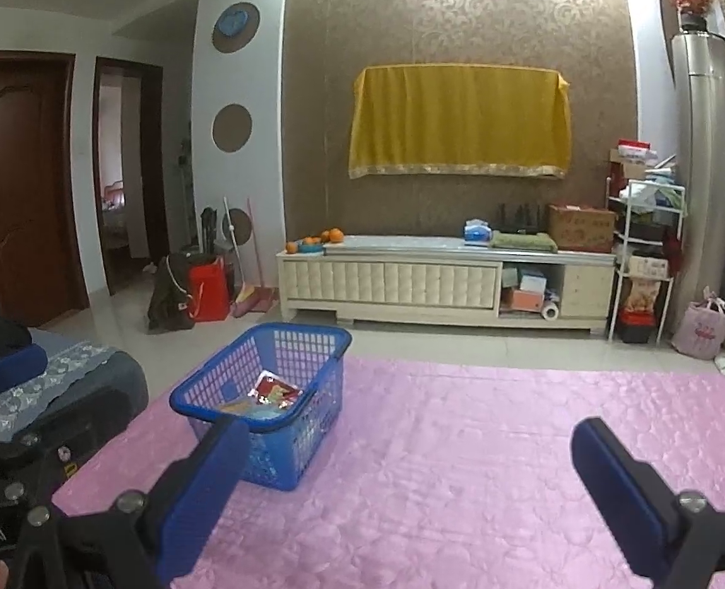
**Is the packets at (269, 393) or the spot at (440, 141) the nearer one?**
the packets at (269, 393)

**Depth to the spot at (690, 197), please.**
1.32m

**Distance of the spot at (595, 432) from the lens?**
0.09m

